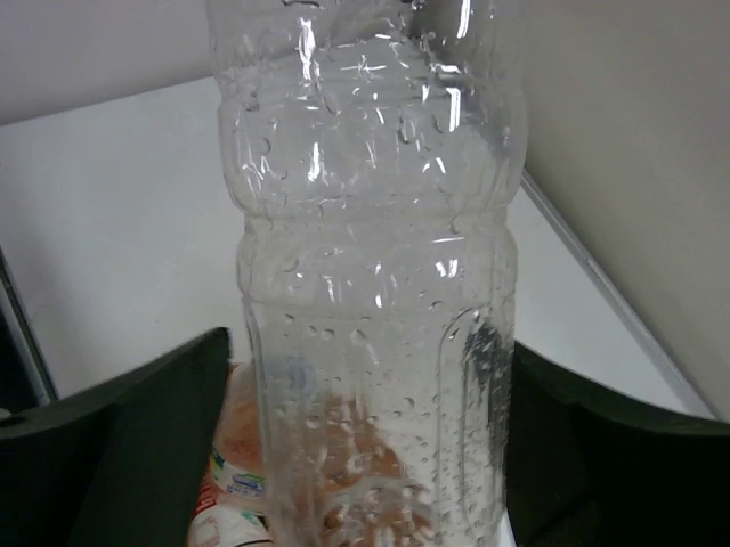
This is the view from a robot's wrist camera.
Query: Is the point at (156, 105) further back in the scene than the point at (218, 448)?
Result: yep
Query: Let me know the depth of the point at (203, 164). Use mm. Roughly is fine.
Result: 614 mm
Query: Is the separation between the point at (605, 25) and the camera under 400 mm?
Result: nope
